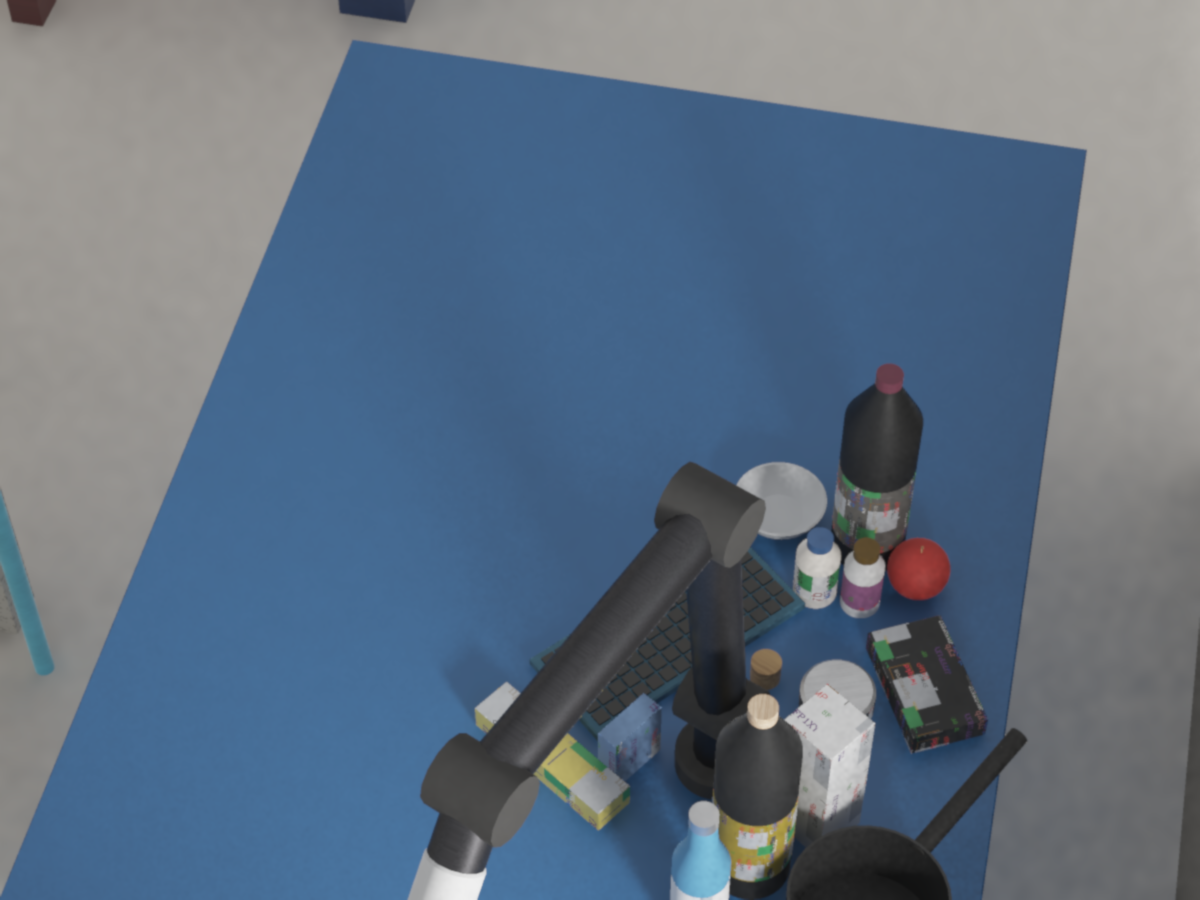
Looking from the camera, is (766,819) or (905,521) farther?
(905,521)

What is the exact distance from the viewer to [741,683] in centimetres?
263.0

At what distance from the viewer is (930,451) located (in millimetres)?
3074

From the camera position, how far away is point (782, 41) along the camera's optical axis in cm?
443.2

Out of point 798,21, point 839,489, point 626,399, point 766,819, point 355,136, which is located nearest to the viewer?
point 766,819

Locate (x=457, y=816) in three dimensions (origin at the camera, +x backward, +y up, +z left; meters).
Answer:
(-2.221, -0.323, 0.125)

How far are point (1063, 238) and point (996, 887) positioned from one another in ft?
2.865

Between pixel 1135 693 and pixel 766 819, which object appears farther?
pixel 1135 693

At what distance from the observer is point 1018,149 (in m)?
3.397

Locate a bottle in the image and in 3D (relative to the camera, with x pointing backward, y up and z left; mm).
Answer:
[701, 859], at (-2530, -411, -102)

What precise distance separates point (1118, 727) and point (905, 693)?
83.7cm

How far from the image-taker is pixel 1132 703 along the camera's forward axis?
357.4cm

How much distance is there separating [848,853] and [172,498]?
0.931 meters

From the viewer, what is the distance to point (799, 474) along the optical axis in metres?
3.020

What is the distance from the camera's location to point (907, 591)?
9.523 feet

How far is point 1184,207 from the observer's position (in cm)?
417.8

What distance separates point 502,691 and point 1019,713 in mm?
1031

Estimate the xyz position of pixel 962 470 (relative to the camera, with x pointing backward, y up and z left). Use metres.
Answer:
(-3.056, -0.025, -0.439)
